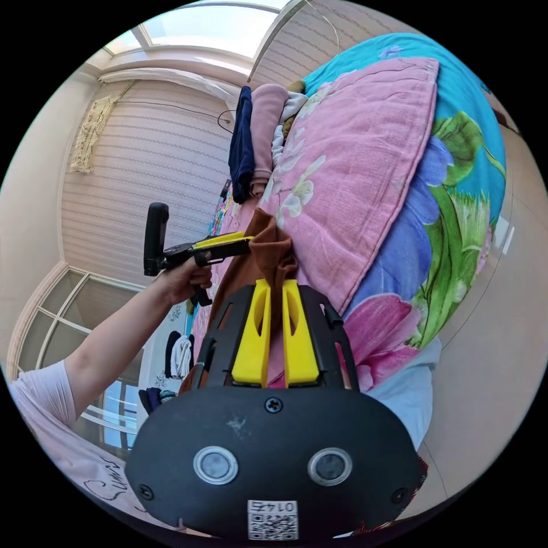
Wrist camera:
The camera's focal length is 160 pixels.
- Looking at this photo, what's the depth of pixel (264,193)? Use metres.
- Pixel (264,193) has a depth from the camera of 0.363 metres.
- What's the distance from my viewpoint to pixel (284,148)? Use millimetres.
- Seen from the camera, pixel (284,148) lies at a depth of 321 millimetres.
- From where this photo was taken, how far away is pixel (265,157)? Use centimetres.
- Seen from the camera, pixel (265,157) lies at a depth of 33.6 centimetres.
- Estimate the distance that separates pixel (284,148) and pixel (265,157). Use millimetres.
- The 3D distance between pixel (284,148) and pixel (265,157) comes to 53 millimetres.
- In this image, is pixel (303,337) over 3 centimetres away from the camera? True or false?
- True.
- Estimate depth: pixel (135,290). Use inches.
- The camera sees pixel (135,290) at a depth of 82.3 inches.
